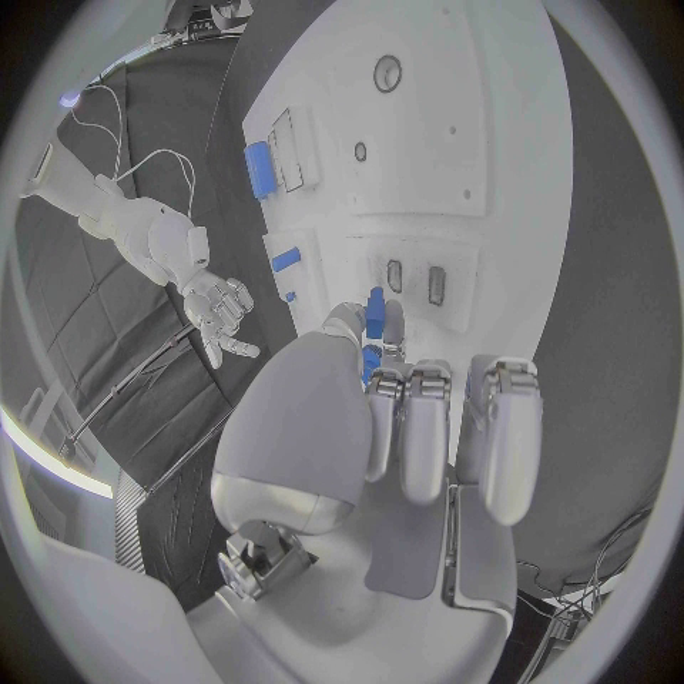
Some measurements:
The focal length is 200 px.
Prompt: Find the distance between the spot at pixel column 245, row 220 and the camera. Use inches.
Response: About 15.2 in from the camera.

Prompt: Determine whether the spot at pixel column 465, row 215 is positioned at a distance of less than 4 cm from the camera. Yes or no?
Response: no

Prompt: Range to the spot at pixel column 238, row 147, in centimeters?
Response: Close to 27.3 cm.

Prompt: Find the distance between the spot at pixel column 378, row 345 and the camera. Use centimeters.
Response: 22.1 cm from the camera.

